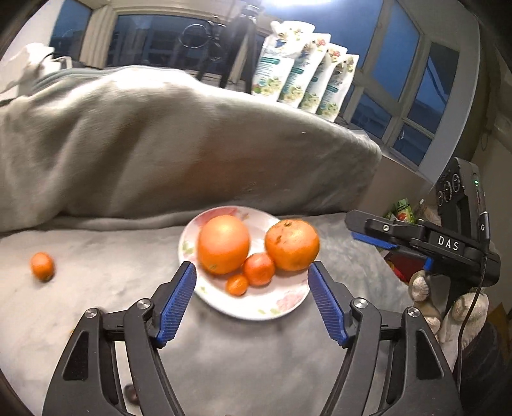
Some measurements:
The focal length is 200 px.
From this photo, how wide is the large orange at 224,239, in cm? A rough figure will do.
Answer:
roughly 6 centimetres
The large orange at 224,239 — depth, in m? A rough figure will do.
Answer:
Roughly 0.21 metres.
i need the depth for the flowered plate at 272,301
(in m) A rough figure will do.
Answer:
The flowered plate at 272,301 sits about 0.21 metres away.
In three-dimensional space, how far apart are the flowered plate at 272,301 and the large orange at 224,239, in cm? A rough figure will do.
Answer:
I get 9 centimetres.
